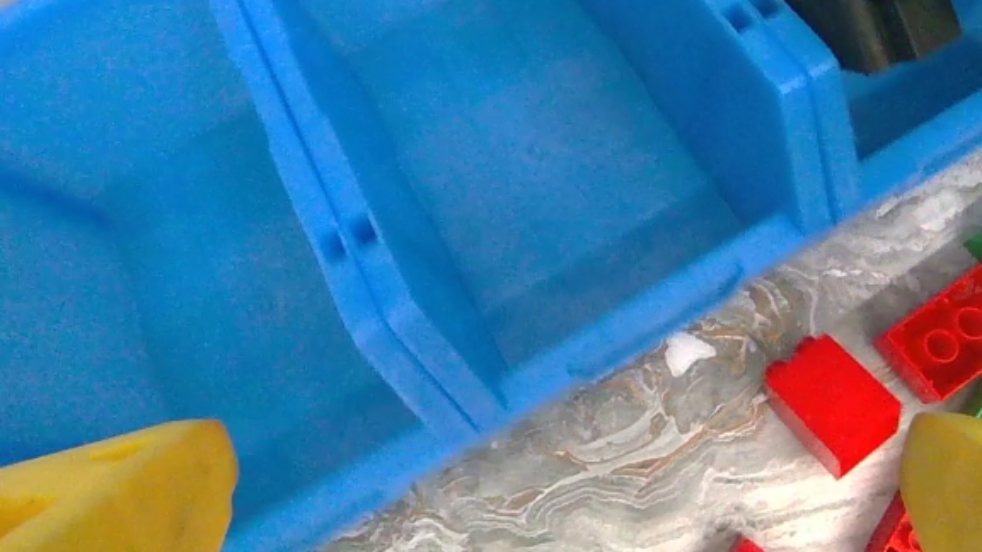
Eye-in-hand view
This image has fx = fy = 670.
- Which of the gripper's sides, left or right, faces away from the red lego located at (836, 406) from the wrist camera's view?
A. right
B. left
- B
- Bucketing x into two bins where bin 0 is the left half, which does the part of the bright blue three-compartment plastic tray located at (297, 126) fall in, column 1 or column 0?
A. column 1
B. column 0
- B
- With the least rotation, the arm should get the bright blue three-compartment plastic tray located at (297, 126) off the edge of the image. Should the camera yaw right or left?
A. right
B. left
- A
